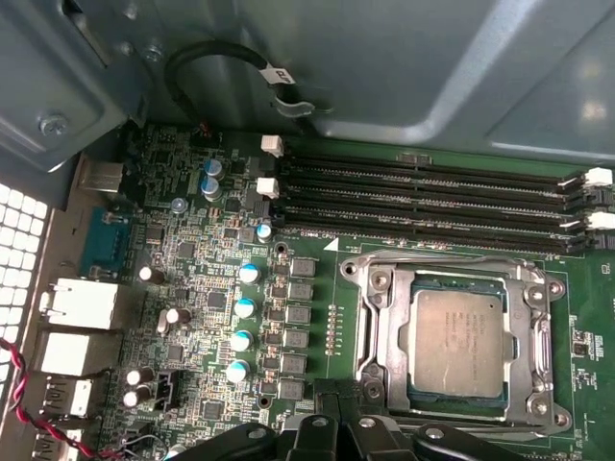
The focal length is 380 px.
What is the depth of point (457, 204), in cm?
17.9
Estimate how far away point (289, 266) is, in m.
0.172
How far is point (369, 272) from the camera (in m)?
0.168
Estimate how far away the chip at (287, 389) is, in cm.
15.2
